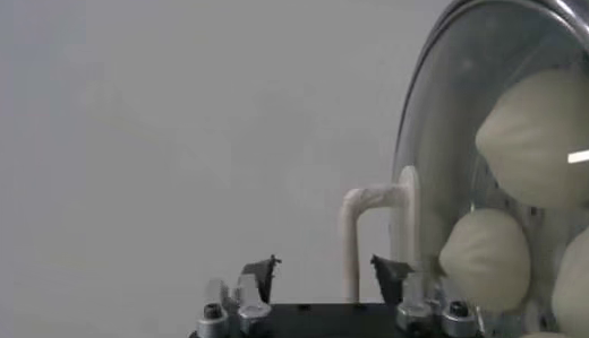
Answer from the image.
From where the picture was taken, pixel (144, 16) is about 58.7 cm away.
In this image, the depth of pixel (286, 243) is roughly 55.2 cm.
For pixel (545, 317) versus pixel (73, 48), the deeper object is pixel (73, 48).
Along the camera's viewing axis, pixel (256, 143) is 58.0 cm out.
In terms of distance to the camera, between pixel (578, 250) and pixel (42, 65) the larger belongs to pixel (42, 65).
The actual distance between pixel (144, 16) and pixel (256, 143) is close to 26.1 cm.
